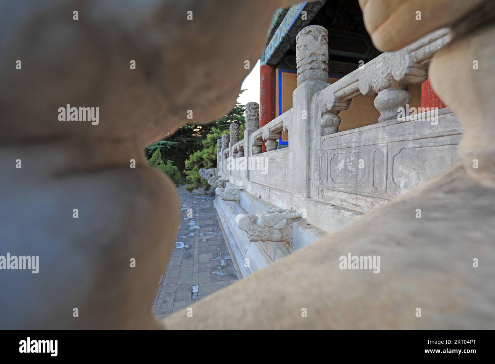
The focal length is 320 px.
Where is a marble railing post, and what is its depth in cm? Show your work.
Location: (302, 102)
Opposite edges: (296, 192), (314, 25)
Size in the image = √((314 - 296)² + (192 - 25)²) = 168 px
Real size ≈ 154.0 cm
Distance = focal length × real size / size in the image = 320 × 154.0 / 168 = 293.3 cm
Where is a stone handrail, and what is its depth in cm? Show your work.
Location: (381, 80)
Opposite edges: (321, 118), (450, 38)
Size in the image = √((450 - 321)² + (118 - 38)²) = 152 px
Real size ≈ 97.0 cm
Distance = focal length × real size / size in the image = 320 × 97.0 / 152 = 204.2 cm
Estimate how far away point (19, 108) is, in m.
0.87
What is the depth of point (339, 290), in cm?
86.1
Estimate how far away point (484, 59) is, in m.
0.91
